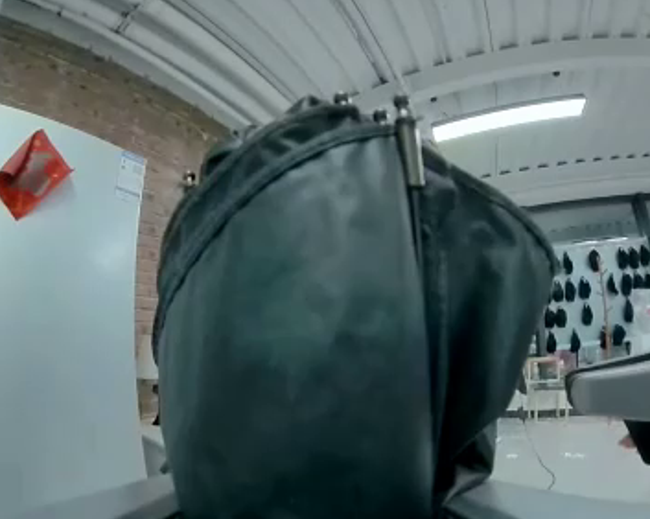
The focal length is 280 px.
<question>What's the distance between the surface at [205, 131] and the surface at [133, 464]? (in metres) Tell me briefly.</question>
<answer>The surface at [205, 131] and the surface at [133, 464] sit about 1.80 m from each other.</answer>
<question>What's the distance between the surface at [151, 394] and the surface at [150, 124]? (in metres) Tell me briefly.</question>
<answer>The surface at [151, 394] and the surface at [150, 124] sit about 1.36 m from each other.</answer>
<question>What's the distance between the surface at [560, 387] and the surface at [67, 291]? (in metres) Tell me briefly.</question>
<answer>The surface at [560, 387] and the surface at [67, 291] sit about 3.85 m from each other.</answer>
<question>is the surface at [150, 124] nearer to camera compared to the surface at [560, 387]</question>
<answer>yes</answer>
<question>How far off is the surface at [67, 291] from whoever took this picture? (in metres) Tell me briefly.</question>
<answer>Measured from the camera, the surface at [67, 291] is 0.40 m away.</answer>
